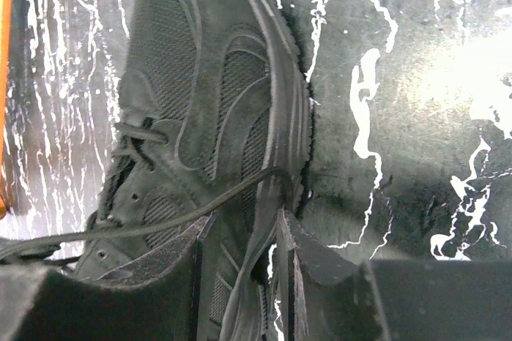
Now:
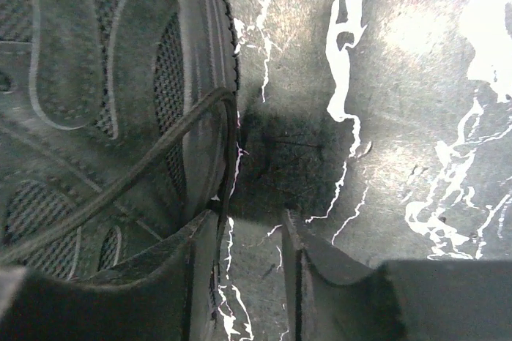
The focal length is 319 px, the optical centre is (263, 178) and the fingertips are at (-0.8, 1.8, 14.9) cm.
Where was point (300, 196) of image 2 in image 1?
[337, 222]
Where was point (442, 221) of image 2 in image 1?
[469, 257]
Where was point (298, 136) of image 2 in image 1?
[333, 170]
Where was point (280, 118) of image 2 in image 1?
[320, 155]
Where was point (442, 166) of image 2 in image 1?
[459, 200]
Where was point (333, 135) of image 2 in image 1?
[360, 169]
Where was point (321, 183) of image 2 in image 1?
[353, 211]
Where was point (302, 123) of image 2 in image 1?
[336, 159]
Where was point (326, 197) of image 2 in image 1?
[357, 224]
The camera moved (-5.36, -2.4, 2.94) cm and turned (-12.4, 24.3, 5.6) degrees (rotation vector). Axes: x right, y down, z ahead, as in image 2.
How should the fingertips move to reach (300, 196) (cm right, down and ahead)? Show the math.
Match in image 1: (337, 222)
Lens distortion: small
With the camera's turn undone = (337, 222) rotated by (12.4, -24.3, -5.6) degrees = (200, 151)
Shift in x = 200 - 300 = -100 px
Pixels from centre = 200 - 263 = -63 px
Depth = (focal length × move right - pixels from centre × move ahead) / shift = (319 × (-5.36) - (-63) × 2.94) / (-100) = (-1709.84 - (-185.22)) / (-100) = -1524.62 / (-100) = 15.2 cm
Right of the camera = (x - centre x) × depth / focal length = (300 - 263) × 15.2 / 319 = 1.8 cm
Down from the camera = (y - centre y) × depth / focal length = (196 - 178) × 15.2 / 319 = 0.9 cm
From the fingertips = (right, down, depth) - fingertips = (1.8, 0.9, 15.2) - (-0.8, 1.8, 14.9) = (2.6, -0.9, 0.3) cm
Would closing now pinch that exact spot? maybe
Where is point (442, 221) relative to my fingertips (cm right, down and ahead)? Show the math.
Match in image 1: (469, 257)
Lens distortion: small
With the camera's turn undone = (469, 257) rotated by (12.4, -24.3, -5.6) degrees = (311, 168)
Shift in x = 311 - 442 = -131 px
Pixels from centre = 311 - 263 = 48 px
Depth = (focal length × move right - pixels from centre × move ahead) / shift = (319 × (-5.36) - 48 × 2.94) / (-131) = (-1709.84 - 141.12) / (-131) = -1850.96 / (-131) = 14.1 cm
Right of the camera = (x - centre x) × depth / focal length = (442 - 263) × 14.1 / 319 = 7.9 cm
Down from the camera = (y - centre y) × depth / focal length = (221 - 178) × 14.1 / 319 = 1.9 cm
From the fingertips = (right, down, depth) - fingertips = (7.9, 1.9, 14.1) - (-0.8, 1.8, 14.9) = (8.7, 0.1, -0.8) cm
Would closing now pinch that exact spot? no
